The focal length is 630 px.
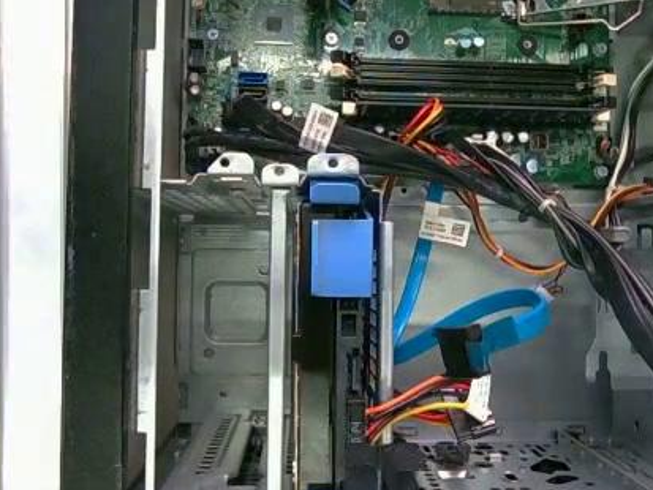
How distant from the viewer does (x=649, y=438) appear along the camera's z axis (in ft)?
1.066

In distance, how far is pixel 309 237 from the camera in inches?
8.51

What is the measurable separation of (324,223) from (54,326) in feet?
0.735

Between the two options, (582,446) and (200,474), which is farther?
(582,446)

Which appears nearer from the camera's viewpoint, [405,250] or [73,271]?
[73,271]

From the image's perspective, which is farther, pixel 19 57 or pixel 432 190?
pixel 19 57

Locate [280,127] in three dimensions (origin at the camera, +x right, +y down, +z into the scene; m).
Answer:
(-0.021, -0.054, 0.287)

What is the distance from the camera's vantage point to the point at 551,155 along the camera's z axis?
0.358 meters

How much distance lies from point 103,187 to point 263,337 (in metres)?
0.189

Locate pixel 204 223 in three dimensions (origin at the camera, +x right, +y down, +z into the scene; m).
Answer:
(-0.070, -0.012, 0.363)

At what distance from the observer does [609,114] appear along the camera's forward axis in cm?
33.7

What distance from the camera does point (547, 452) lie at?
1.127 feet

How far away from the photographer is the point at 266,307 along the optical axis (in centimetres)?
36.4

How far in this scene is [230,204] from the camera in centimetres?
29.4

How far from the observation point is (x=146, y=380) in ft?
0.651

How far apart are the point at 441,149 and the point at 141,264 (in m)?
0.167

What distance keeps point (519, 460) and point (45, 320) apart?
276 millimetres
